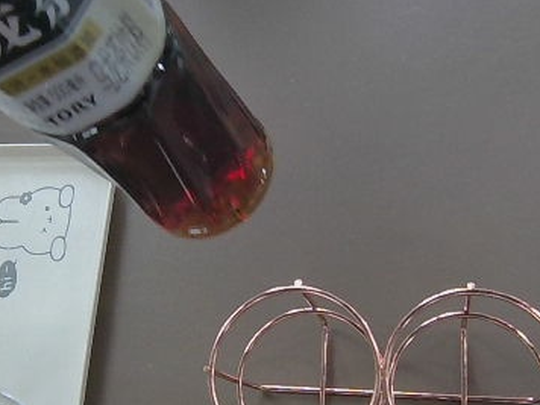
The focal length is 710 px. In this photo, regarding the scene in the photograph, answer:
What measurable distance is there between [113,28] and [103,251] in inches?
12.56

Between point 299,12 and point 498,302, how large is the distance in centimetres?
26.2

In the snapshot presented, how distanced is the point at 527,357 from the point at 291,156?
0.208 metres

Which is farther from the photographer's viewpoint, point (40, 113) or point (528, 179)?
point (528, 179)

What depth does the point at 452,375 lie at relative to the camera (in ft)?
1.430

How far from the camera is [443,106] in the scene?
49.8 centimetres

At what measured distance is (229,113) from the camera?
0.880ft

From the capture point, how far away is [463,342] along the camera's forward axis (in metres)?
0.440

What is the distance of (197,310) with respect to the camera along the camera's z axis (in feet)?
1.588

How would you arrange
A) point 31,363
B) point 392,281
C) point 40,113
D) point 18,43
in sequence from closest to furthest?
point 18,43, point 40,113, point 392,281, point 31,363

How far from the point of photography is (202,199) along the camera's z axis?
0.890ft

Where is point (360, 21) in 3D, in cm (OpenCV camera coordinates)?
(6.7, -13.3, 53.4)

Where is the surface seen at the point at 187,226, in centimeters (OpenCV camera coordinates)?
(-3.3, 1.0, 28.1)

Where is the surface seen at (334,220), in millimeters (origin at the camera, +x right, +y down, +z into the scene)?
(44, 13, 486)

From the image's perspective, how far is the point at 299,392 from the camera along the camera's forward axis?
1.480 ft

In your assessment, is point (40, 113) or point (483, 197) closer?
point (40, 113)

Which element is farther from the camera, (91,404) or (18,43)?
(91,404)

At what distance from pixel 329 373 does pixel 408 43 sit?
24.4cm

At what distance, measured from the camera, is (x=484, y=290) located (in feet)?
1.464

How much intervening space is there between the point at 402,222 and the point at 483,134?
0.270ft

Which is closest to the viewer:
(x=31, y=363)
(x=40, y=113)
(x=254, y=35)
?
(x=40, y=113)

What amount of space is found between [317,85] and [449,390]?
0.235 m

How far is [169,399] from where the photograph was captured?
46.7 centimetres
